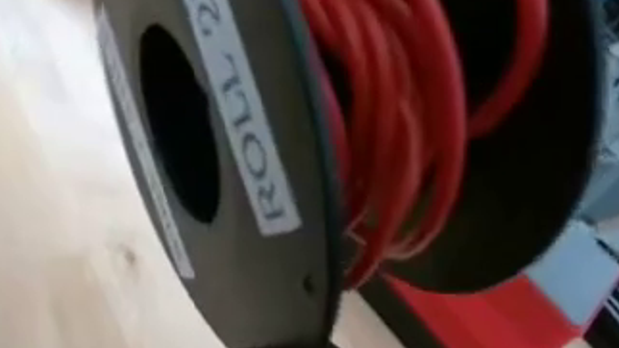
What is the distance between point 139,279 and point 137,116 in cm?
10.9

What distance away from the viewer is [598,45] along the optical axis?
0.07 metres

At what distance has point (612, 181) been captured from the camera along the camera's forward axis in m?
2.62

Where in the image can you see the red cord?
(389, 70)

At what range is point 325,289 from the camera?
67 mm

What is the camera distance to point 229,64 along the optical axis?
0.07 m

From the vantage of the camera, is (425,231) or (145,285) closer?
(425,231)

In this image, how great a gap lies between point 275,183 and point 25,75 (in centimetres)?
20.1

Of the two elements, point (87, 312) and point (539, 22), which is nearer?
point (539, 22)

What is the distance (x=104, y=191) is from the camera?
8.45 inches

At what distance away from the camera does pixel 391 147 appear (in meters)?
0.07

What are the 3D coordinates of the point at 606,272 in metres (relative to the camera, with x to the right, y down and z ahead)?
(0.126, 0.043, 0.281)

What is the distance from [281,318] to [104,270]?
0.13 meters

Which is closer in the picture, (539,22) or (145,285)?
(539,22)

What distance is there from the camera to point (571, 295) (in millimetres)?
243

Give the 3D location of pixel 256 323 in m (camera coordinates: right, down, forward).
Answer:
(-0.007, 0.020, 0.083)

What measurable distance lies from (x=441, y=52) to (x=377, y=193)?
0.02 m

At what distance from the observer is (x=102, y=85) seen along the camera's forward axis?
262mm
